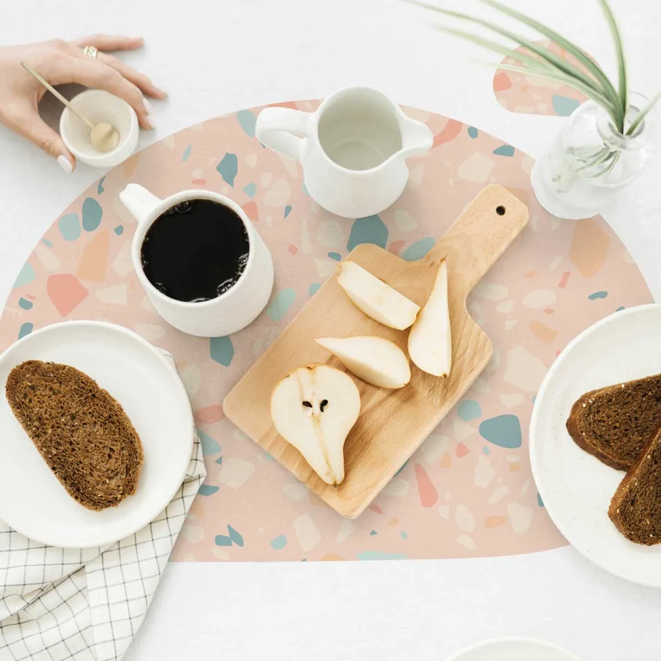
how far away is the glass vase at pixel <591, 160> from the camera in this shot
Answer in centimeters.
70.9 cm

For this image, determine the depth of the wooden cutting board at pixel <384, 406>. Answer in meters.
0.745 m

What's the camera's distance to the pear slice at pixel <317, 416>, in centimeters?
71.9 cm

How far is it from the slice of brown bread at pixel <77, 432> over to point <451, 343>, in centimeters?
28.4 cm

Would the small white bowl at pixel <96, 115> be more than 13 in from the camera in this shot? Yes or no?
yes

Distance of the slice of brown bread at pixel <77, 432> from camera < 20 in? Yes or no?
no

